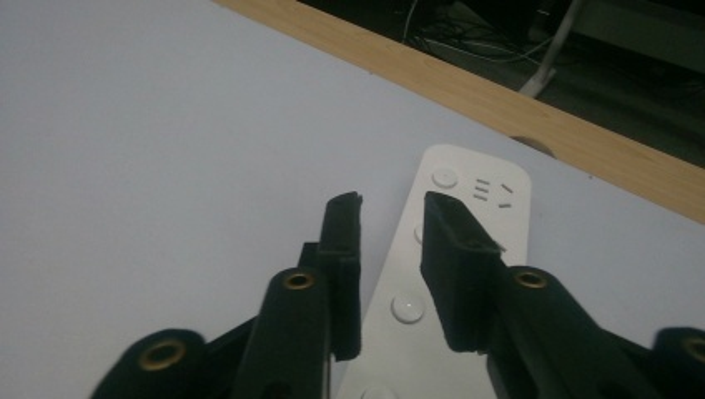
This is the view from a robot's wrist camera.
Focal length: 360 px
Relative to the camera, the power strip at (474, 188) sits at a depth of 20.6 centimetres.
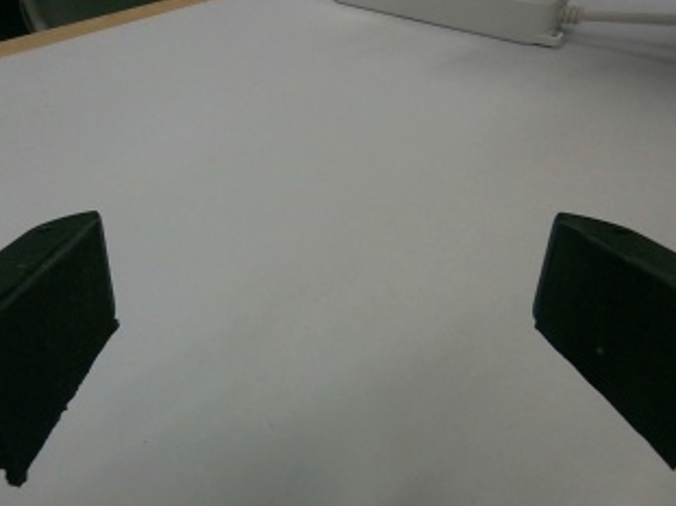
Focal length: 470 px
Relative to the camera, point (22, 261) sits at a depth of 6.8 centimetres.
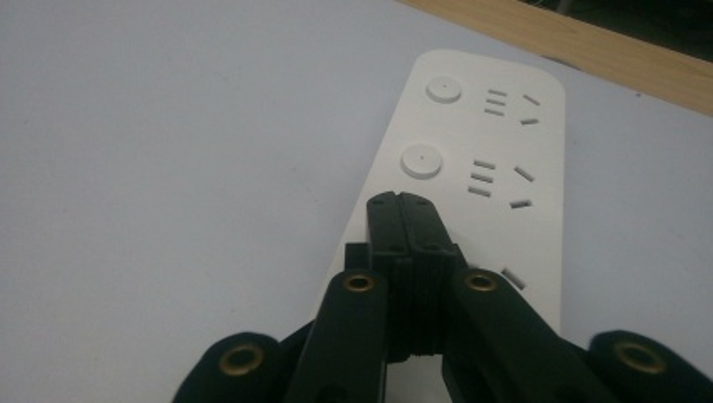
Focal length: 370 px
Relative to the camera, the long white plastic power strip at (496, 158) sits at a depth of 13.4 centimetres.
